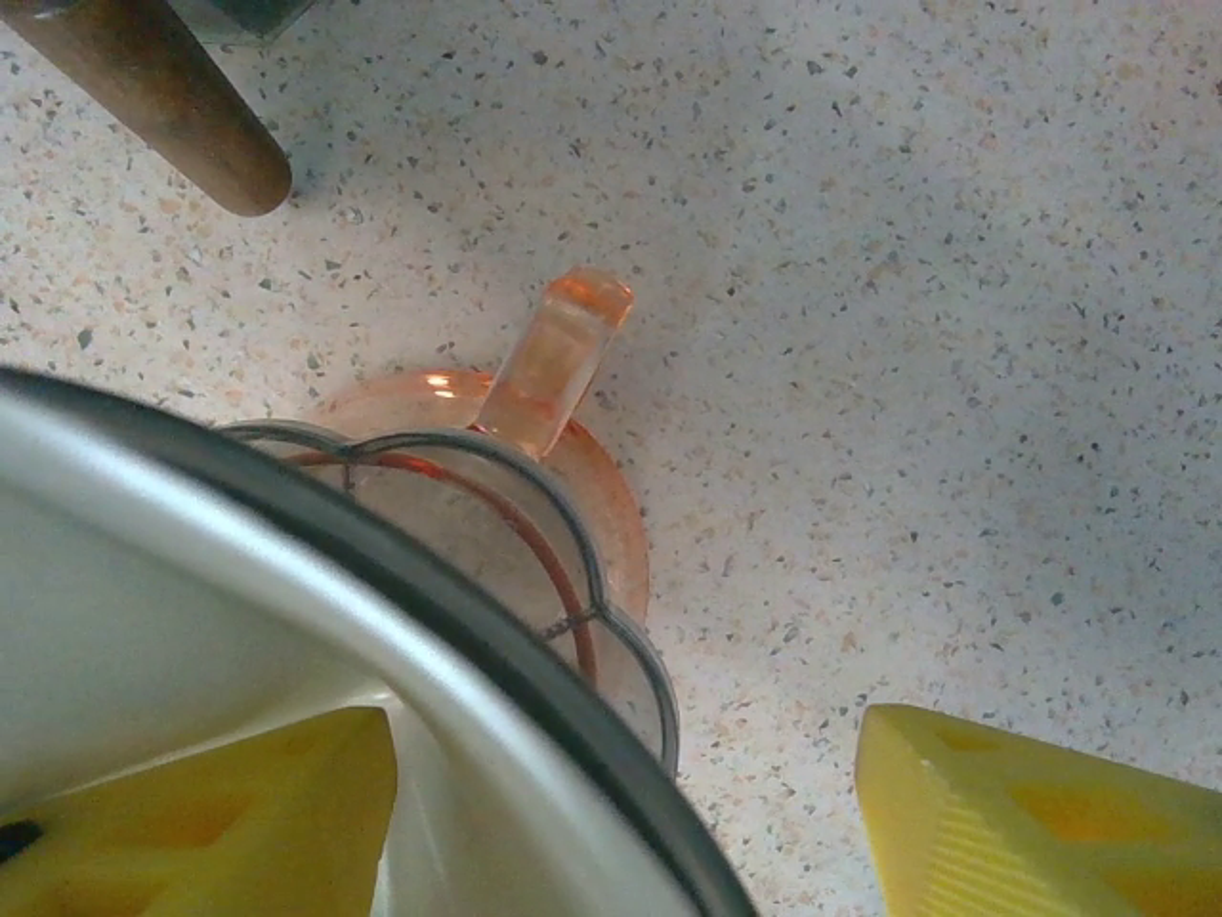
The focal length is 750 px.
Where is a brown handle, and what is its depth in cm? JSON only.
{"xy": [128, 52], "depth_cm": 11.1}
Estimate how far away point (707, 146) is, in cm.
19.4
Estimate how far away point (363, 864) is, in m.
0.084
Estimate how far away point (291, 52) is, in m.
0.187
